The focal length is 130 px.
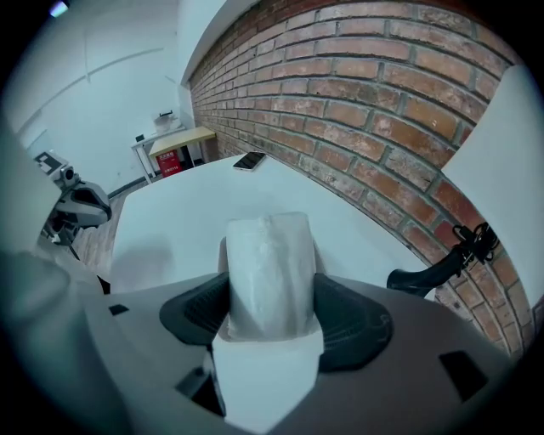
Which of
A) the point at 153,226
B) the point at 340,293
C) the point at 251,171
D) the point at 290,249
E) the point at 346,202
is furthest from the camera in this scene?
the point at 251,171

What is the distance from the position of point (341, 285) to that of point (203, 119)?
1.865 metres

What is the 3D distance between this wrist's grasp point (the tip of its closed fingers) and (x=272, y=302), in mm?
38

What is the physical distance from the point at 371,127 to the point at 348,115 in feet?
0.199

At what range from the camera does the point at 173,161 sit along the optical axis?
5.508 ft

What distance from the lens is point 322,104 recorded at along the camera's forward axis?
0.880 feet

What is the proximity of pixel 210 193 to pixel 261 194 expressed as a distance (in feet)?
0.474

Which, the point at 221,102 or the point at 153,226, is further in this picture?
the point at 221,102

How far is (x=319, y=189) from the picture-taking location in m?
0.379

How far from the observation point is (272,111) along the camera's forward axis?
41.5 centimetres

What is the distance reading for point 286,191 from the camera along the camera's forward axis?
1.176ft

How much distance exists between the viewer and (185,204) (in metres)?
0.302

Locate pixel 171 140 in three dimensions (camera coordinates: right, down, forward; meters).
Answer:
(-1.037, -0.768, 0.993)

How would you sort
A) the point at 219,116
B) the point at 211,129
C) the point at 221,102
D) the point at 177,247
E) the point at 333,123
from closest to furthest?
the point at 177,247, the point at 333,123, the point at 221,102, the point at 219,116, the point at 211,129

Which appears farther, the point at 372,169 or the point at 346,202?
the point at 346,202

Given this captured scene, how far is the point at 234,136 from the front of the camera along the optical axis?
747 millimetres

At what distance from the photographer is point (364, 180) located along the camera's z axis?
0.279 m

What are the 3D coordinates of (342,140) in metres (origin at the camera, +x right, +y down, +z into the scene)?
(0.176, -0.194, 0.280)

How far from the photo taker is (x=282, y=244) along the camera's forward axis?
9.3cm

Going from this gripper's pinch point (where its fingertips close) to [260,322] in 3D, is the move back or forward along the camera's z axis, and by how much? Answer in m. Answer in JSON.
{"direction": "back", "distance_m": 0.041}

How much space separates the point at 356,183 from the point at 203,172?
48.8cm

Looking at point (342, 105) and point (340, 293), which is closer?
point (340, 293)

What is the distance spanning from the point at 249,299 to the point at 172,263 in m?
0.212

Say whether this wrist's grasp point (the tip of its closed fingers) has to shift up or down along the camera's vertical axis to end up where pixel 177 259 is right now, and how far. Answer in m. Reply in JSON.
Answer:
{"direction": "down", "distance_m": 0.028}

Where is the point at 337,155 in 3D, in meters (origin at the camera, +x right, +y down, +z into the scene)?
(0.174, -0.165, 0.308)

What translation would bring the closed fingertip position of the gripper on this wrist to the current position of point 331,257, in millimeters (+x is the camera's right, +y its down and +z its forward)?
(117, 24, 118)

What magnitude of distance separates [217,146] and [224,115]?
0.430 meters
